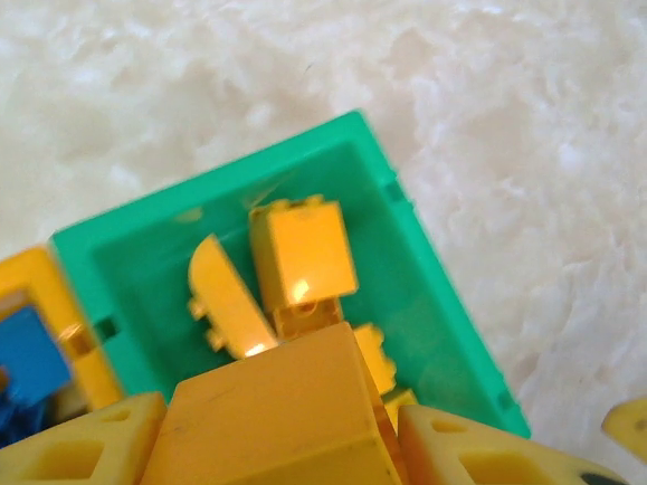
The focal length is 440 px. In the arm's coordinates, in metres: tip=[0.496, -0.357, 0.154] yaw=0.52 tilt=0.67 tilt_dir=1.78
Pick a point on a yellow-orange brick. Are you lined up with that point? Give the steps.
Yellow-orange brick: pixel (268, 422)
Going straight down, the gripper lands at: (285, 425)
Gap right in the image ≈ -0.008 m
Gap up in the image ≈ 0.004 m
Image right, in the arm's axes = (cos(yaw), sin(yaw)) = (cos(0.52), sin(0.52)) = (0.868, 0.497)
Image up, in the arm's axes = (-sin(yaw), cos(yaw)) = (-0.497, 0.868)
Move = gap right × image right + gap up × image up = -0.008 × (0.868, 0.497) + 0.004 × (-0.497, 0.868) = (-0.009, -0.001) m
New position = tip + move = (0.496, -0.357) + (-0.009, -0.001) = (0.487, -0.358) m
Length of the move = √((-0.009)² + (-0.001)²) = 0.009 m
Lined up (within 0.02 m)? 0.009 < 0.02, so yes
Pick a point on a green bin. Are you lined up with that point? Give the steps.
Green bin: pixel (424, 274)
Going straight down, the gripper lands at: (285, 425)
Gap right in the image ≈ 0.065 m
Gap up in the image ≈ 0.043 m
Image right, in the arm's axes = (cos(yaw), sin(yaw)) = (cos(0.52), sin(0.52)) = (0.868, 0.497)
Image up, in the arm's axes = (-sin(yaw), cos(yaw)) = (-0.497, 0.868)
Move = gap right × image right + gap up × image up = 0.065 × (0.868, 0.497) + 0.043 × (-0.497, 0.868) = (0.035, 0.070) m
New position = tip + move = (0.496, -0.357) + (0.035, 0.070) = (0.531, -0.287) m
Length of the move = √(0.035² + 0.070²) = 0.078 m
Lined up (within 0.02 m)? 0.078 ≥ 0.02, so no
